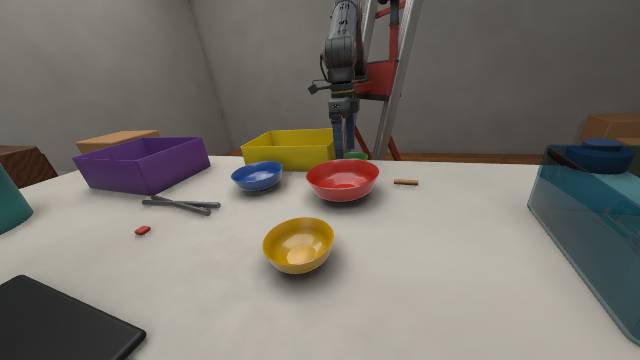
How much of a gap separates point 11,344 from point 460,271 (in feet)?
2.04

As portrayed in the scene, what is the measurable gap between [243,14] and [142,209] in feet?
10.30

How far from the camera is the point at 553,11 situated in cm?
194.4

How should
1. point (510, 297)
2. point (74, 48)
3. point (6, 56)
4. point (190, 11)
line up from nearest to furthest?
point (510, 297), point (6, 56), point (74, 48), point (190, 11)

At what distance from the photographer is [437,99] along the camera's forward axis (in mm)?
2526

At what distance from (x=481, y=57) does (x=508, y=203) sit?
2.47m

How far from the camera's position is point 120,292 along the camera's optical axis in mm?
376

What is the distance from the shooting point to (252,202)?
603 millimetres

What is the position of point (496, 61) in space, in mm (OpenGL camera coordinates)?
(1719, 1154, -2214)

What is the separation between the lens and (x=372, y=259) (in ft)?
1.25

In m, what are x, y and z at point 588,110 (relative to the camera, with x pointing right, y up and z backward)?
(2.523, 0.653, -2.136)

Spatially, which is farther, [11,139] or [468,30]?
[468,30]

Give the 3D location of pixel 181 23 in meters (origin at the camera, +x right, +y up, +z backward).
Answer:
(-1.799, 2.033, -2.953)

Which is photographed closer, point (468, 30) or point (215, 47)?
point (468, 30)

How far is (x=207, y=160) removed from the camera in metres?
0.88

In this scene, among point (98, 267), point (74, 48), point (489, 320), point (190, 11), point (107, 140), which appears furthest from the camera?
point (190, 11)

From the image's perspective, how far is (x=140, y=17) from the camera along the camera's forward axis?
2514 mm

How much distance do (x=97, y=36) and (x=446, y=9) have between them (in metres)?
3.36

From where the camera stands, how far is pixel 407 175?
0.65 m

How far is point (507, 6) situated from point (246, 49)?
285.4cm

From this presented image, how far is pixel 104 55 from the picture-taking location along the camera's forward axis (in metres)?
2.24

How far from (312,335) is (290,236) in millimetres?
179
